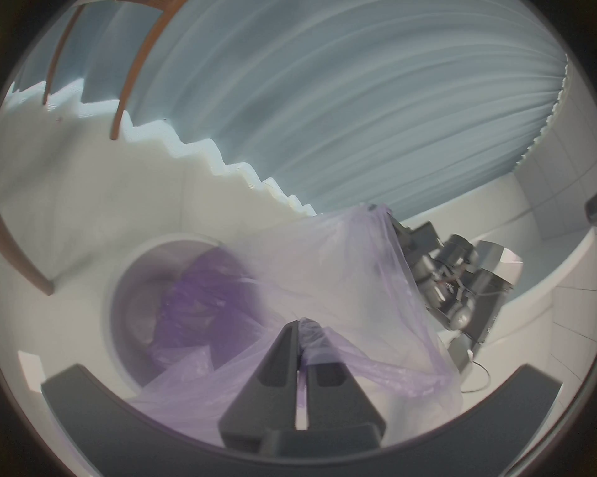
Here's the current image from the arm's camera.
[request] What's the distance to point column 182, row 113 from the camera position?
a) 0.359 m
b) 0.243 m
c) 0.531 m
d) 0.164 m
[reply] a
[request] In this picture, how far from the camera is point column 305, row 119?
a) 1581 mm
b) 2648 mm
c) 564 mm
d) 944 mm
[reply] c
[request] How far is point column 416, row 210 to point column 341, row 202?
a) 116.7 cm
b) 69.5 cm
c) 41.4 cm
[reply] a
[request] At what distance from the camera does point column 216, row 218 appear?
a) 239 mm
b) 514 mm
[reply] b
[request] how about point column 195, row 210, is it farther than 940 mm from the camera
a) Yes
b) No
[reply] b
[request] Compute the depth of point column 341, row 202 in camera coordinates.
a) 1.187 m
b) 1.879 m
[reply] a
